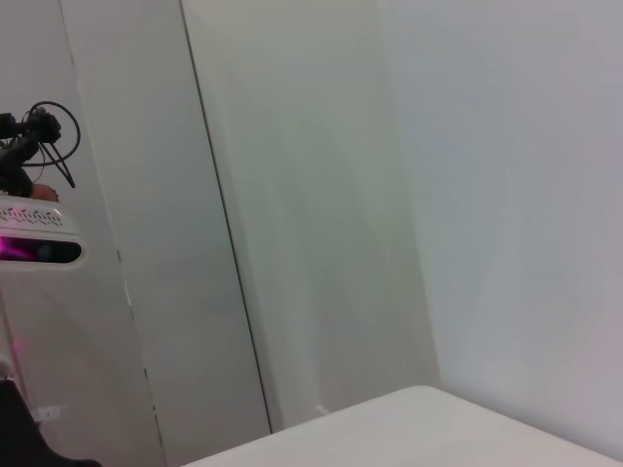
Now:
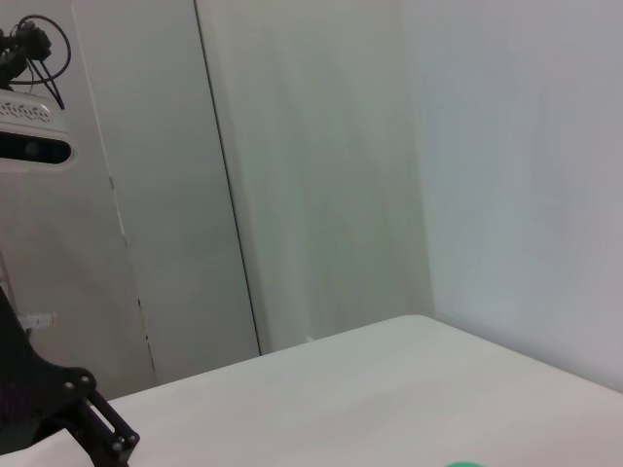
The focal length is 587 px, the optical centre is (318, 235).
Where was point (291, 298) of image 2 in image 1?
[298, 363]
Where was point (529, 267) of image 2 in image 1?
[529, 335]
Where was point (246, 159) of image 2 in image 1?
[249, 225]
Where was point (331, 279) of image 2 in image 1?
[337, 344]
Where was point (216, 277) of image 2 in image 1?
[222, 343]
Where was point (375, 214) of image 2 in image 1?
[377, 278]
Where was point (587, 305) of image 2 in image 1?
[589, 374]
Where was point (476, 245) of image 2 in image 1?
[476, 314]
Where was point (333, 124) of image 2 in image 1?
[332, 191]
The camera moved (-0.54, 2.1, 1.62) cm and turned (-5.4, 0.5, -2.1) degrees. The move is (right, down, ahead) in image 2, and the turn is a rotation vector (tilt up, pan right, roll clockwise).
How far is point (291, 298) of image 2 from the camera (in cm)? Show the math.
In image 1: (298, 363)
Lens distortion: small
With the camera's turn undone = (298, 363) rotated by (5.4, -0.5, 2.1) degrees = (290, 305)
Shift in y = 305 − 298 = 7 px, too small to triangulate
Depth ≈ 164.1 cm
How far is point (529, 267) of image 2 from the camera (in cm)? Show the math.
In image 1: (529, 335)
Lens distortion: small
With the camera's turn undone = (529, 335) rotated by (5.4, -0.5, 2.1) degrees = (518, 286)
Shift in y = 286 − 267 = 19 px
Pixels from centre = 286 − 235 = 51 px
Depth = (focal length × move down − pixels from centre × move ahead) ÷ shift = (587 × 2.1 − 51 × 1.62) ÷ 19 = (1232.7 − 82.62) ÷ 19 = 1150.08 ÷ 19 = 60.5 cm
